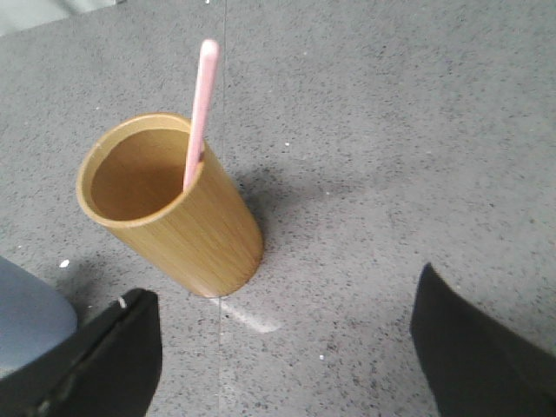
Operator: Which object, pixel (340, 77) or pixel (506, 324), has more distance to the camera?
Robot: pixel (340, 77)
Operator: Is the distance from the camera to pixel (259, 49) greater than the distance to pixel (392, 221)?
Robot: Yes
Operator: Roughly how far is pixel (340, 77) from pixel (385, 17) in the actual scene? (in mm)
Robot: 91
Operator: Is pixel (385, 17) more in the foreground than pixel (479, 138)?
Robot: No
Operator: How far is pixel (72, 258) from me, looking through this camera? (in mm)
Robot: 400
